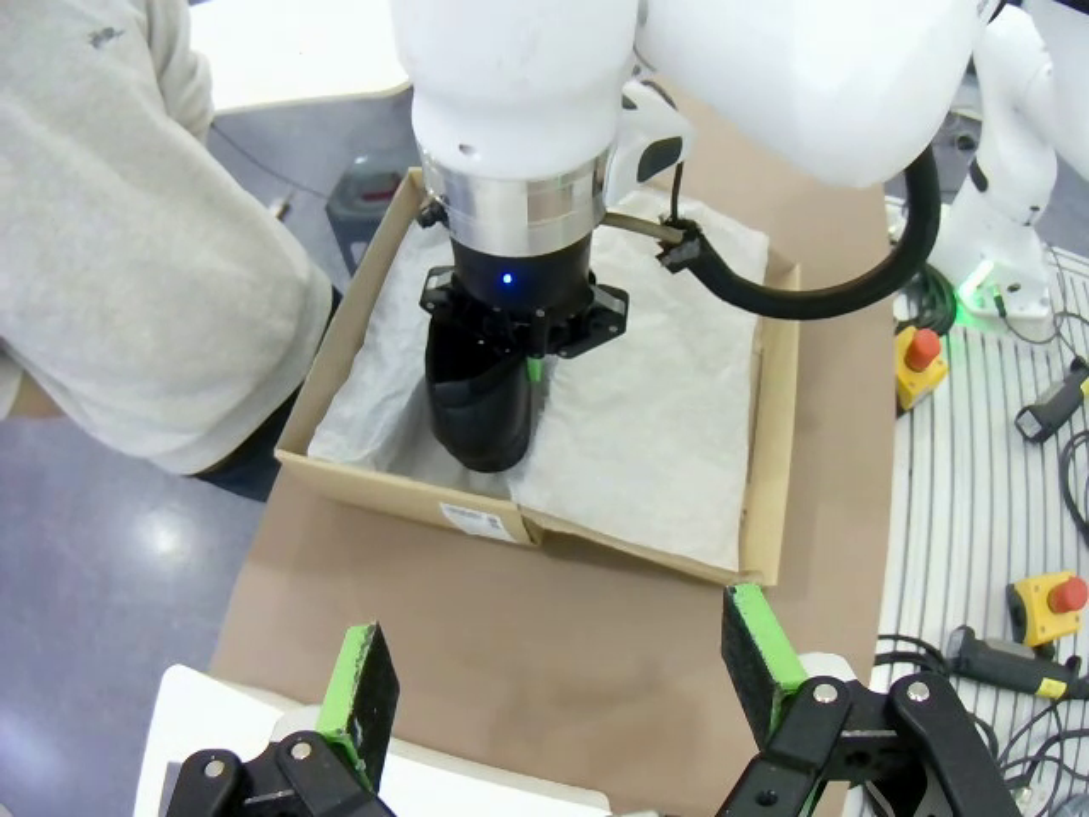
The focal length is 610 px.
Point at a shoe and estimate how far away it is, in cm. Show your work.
Position in the image: (478, 382)
Opposite edges: (427, 395), (530, 395)
Apparent size = 530 − 427 = 103 px
Physical size ≈ 7.0 cm
Distance from the camera = focal length × physical size / apparent size = 610 × 7.0 / 103 = 41.5 cm
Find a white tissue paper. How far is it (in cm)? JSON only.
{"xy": [637, 458], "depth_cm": 49.6}
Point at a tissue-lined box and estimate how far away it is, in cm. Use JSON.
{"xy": [478, 514], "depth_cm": 47.8}
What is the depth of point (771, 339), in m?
0.607
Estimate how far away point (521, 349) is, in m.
0.371
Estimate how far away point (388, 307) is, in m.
0.565
